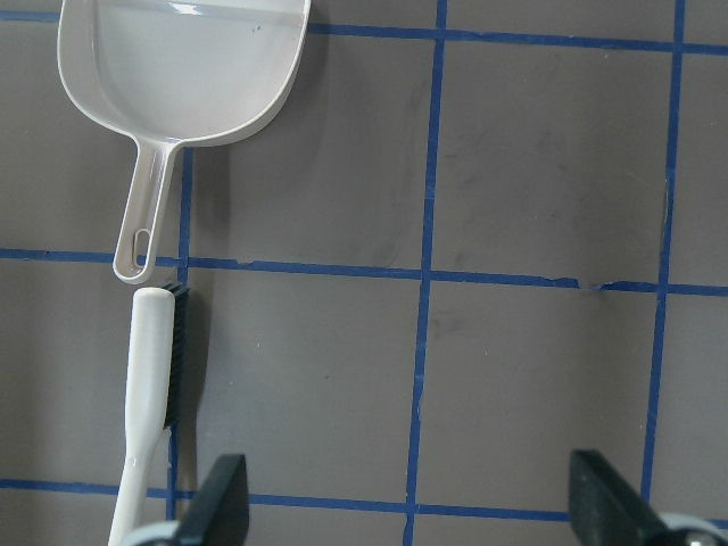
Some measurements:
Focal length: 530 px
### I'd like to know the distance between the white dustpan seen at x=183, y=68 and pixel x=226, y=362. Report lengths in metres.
~0.297 meters

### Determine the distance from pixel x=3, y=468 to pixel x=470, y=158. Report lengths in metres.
~0.574 meters

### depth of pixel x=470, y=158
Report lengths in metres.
Looks like 0.523 meters.

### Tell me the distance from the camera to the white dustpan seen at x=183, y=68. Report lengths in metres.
Depth: 0.522 meters.

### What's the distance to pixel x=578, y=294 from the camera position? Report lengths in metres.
It's 0.527 meters away.

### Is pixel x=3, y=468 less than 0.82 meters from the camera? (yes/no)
yes

